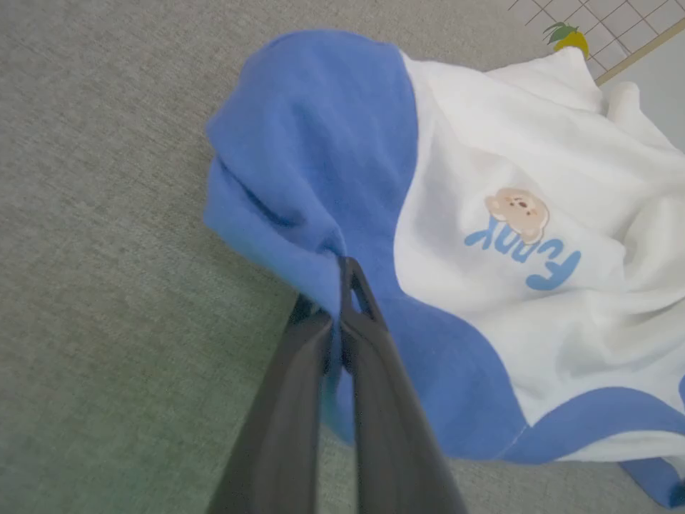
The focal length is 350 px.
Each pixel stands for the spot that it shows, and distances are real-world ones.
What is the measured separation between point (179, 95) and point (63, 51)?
4.3 cm

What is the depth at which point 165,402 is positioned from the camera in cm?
10.5

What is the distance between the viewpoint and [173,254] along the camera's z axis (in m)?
0.116

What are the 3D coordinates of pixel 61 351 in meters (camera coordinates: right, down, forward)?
(-0.082, 0.028, 0.096)

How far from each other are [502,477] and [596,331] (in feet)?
0.243

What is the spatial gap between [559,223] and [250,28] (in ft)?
0.563

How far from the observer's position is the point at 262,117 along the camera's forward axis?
101 mm

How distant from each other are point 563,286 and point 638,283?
7.5 centimetres

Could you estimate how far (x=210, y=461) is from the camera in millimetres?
107

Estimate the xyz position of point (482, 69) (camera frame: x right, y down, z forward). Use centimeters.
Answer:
(9.4, -12.6, 23.4)

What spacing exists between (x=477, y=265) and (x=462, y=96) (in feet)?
0.292

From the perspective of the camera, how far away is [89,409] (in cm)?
9.7

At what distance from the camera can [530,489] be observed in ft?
0.503

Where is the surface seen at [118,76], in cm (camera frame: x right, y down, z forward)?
(-8.5, -6.9, 12.4)

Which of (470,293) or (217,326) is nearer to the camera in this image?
(217,326)

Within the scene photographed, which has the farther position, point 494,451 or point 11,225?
point 494,451

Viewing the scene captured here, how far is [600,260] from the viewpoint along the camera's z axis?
0.174 meters

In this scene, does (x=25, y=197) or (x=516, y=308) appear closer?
(x=25, y=197)

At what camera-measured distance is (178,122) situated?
5.08 inches

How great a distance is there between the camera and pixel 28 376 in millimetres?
92

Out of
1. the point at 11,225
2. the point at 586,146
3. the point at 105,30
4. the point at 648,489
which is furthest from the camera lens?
the point at 586,146

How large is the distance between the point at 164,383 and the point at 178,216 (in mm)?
55

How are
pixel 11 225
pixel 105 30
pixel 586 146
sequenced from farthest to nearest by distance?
pixel 586 146 > pixel 105 30 > pixel 11 225
